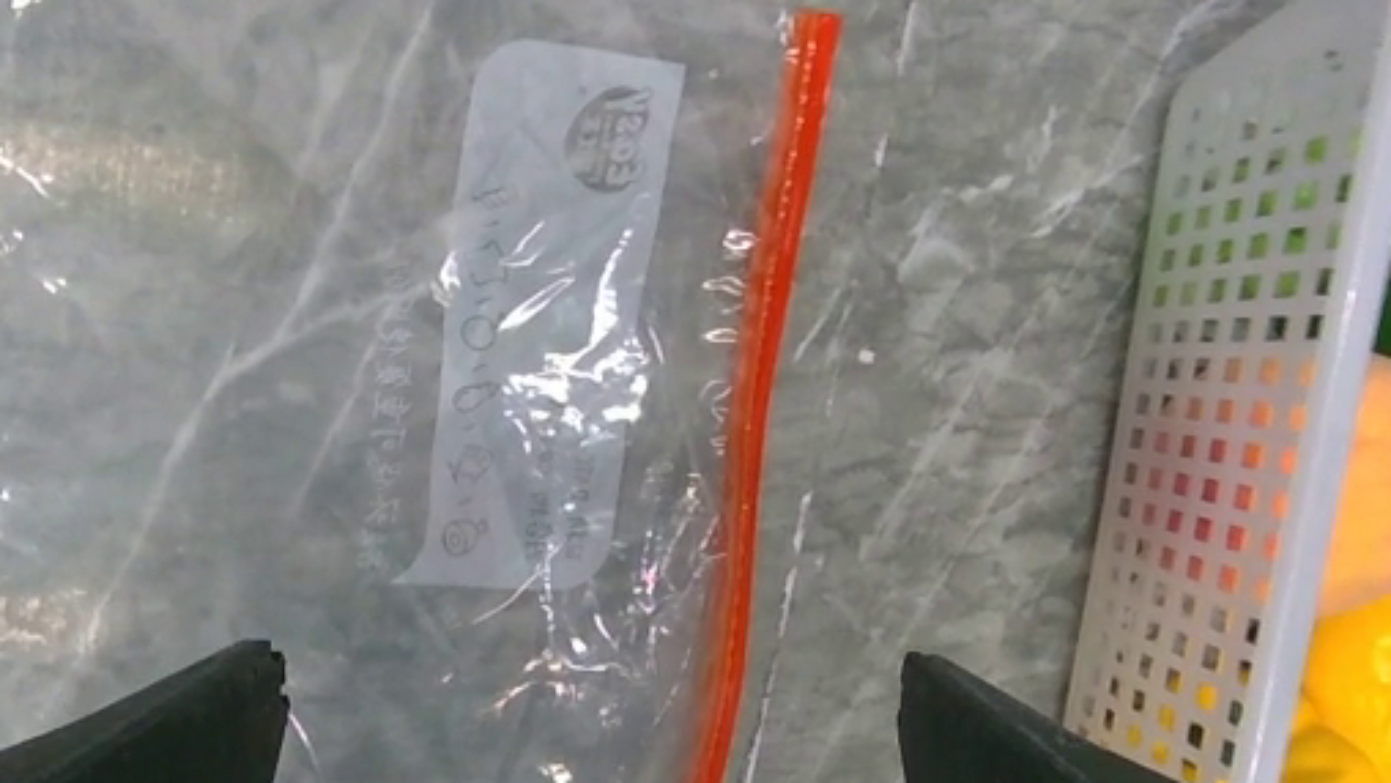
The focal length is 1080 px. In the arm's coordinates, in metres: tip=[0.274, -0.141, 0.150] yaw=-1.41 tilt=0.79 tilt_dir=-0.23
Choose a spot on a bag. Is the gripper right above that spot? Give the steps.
Bag: pixel (286, 277)
Spot straight below the gripper: (419, 532)
Offset right in the picture: about -0.030 m
Offset up in the picture: about 0.063 m
Picture right, in the arm's axes = (cos(yaw), sin(yaw)) = (cos(-1.41), sin(-1.41)) = (0.160, -0.987)
Picture up, in the arm's axes = (-sin(yaw), cos(yaw)) = (0.987, 0.160)
Move = offset right * picture right + offset up * picture up = -0.030 * (0.160, -0.987) + 0.063 * (0.987, 0.160) = (0.057, 0.040) m
Target = tip + move = (0.274, -0.141) + (0.057, 0.040) = (0.331, -0.101) m
Length of the move = sqrt(0.057^2 + 0.040^2) = 0.070 m
Lined up (within 0.02 m)? 0.070 >= 0.02, so no
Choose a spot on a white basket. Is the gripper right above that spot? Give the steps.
White basket: pixel (1288, 140)
Spot straight below the gripper: (419, 532)
Offset right in the picture: about 0.199 m
Offset up in the picture: about 0.098 m
Picture right, in the arm's axes = (cos(yaw), sin(yaw)) = (cos(-1.41), sin(-1.41)) = (0.160, -0.987)
Picture up, in the arm's axes = (-sin(yaw), cos(yaw)) = (0.987, 0.160)
Move = offset right * picture right + offset up * picture up = 0.199 * (0.160, -0.987) + 0.098 * (0.987, 0.160) = (0.129, -0.181) m
Target = tip + move = (0.274, -0.141) + (0.129, -0.181) = (0.403, -0.322) m
Length of the move = sqrt(0.129^2 + (-0.181)^2) = 0.222 m
Lined up (within 0.02 m)? 0.222 >= 0.02, so no
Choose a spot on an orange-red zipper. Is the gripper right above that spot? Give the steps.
Orange-red zipper: pixel (809, 72)
Spot straight below the gripper: (419, 532)
Offset right in the picture: about 0.102 m
Offset up in the picture: about 0.119 m
Picture right, in the arm's axes = (cos(yaw), sin(yaw)) = (cos(-1.41), sin(-1.41)) = (0.160, -0.987)
Picture up, in the arm's axes = (-sin(yaw), cos(yaw)) = (0.987, 0.160)
Move = offset right * picture right + offset up * picture up = 0.102 * (0.160, -0.987) + 0.119 * (0.987, 0.160) = (0.134, -0.082) m
Target = tip + move = (0.274, -0.141) + (0.134, -0.082) = (0.408, -0.223) m
Length of the move = sqrt(0.134^2 + (-0.082)^2) = 0.157 m
Lined up (within 0.02 m)? 0.157 >= 0.02, so no
